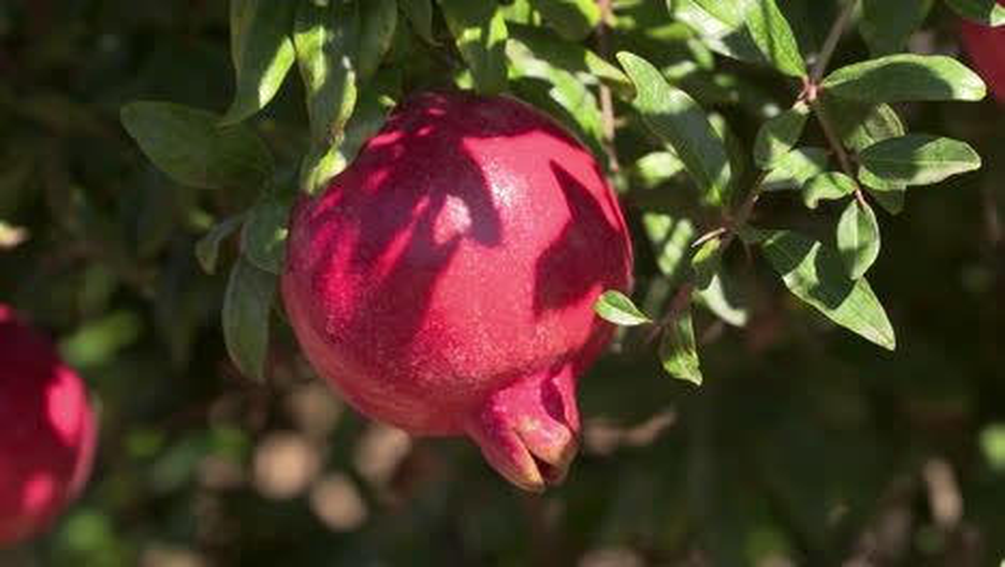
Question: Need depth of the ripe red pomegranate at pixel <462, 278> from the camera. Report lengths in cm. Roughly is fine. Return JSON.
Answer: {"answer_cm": 71}

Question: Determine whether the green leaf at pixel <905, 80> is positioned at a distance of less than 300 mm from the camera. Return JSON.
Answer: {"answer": false}

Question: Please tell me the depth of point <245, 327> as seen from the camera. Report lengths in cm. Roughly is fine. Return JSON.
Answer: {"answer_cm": 76}

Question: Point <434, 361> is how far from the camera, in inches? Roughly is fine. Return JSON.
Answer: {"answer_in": 28}

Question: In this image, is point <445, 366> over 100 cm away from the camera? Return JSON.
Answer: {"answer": false}

